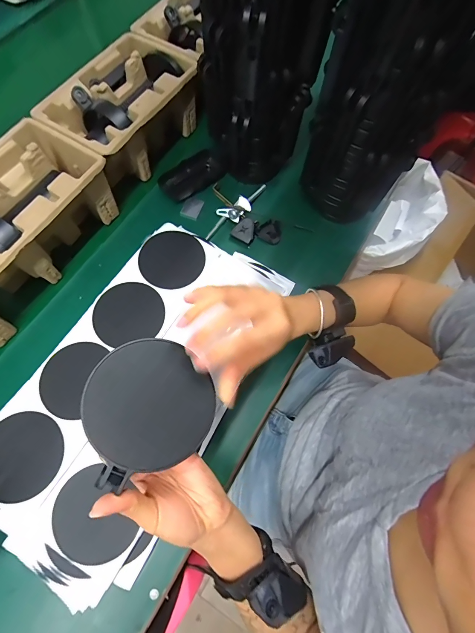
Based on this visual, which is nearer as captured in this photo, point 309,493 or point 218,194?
point 309,493

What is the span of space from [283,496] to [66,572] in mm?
260

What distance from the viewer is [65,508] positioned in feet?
1.099

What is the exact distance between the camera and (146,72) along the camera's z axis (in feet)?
1.658

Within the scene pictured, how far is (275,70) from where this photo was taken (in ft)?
1.113

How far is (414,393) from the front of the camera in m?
0.272

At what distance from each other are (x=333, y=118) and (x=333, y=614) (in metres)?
0.485

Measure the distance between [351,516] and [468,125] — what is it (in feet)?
4.145

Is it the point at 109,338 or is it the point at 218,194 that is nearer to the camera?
the point at 109,338

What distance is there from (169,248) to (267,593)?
15.94 inches

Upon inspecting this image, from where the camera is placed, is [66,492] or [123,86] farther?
[123,86]

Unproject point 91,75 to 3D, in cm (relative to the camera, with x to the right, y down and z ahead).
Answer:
(-22.5, -37.2, 47.2)

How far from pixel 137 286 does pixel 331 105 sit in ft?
1.067

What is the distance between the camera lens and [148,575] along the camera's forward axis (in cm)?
34.7

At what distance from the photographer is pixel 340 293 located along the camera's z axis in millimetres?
368

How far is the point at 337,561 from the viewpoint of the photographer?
255mm

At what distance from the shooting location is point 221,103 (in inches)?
15.48

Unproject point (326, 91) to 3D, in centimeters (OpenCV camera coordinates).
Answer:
(10.1, -25.6, 34.8)

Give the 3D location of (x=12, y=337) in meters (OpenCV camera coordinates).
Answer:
(-0.318, 0.030, 0.433)

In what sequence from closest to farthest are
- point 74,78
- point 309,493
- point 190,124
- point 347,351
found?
point 309,493 → point 74,78 → point 190,124 → point 347,351

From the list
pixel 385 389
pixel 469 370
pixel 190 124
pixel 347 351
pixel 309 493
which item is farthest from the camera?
pixel 347 351

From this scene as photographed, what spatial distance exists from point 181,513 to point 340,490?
0.155 meters

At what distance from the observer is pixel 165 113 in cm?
47.6
